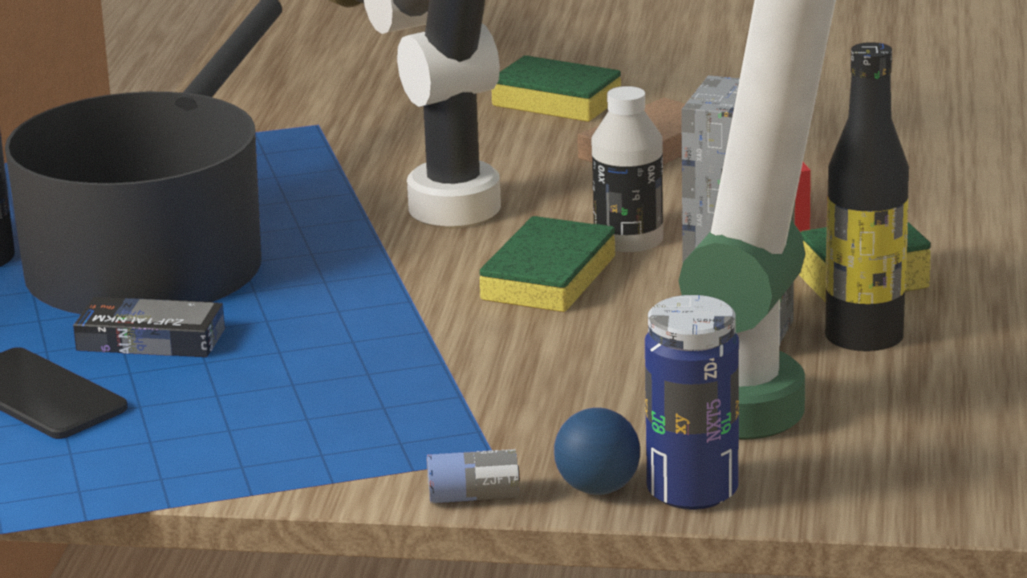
Q1. Can you tell how far the box @ 149,327 is from the camera (meters)? A rough figure will do. Digits only.
A1. 2.1

Q2. How far does the camera sit from the jar @ 692,402 (meters)? A rough figure will do. Digits only.
A2. 1.8

Q3. The bottle @ 867,213 is less than 3 meters from camera, true?
A3. yes

Q4. Depth estimate for pixel 521,277, please. Use meters. A rough figure will do. Digits only.
A4. 2.1

Q5. Camera-to-pixel 661,506 range (meters)? A rough figure will do. Digits only.
A5. 1.9

